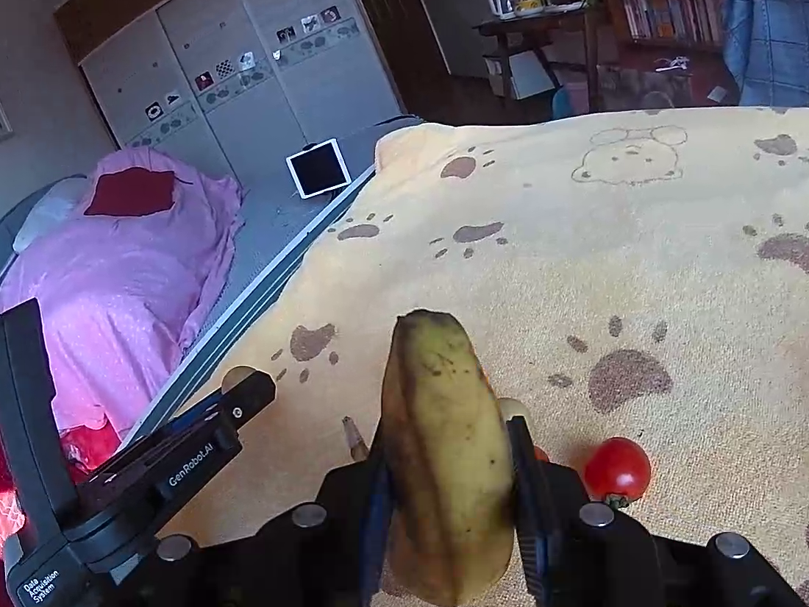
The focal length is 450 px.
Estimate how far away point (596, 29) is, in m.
1.715
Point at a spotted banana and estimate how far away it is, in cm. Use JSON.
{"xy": [446, 460], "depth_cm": 9.3}
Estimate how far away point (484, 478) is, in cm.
9.5
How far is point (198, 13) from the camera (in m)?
2.573
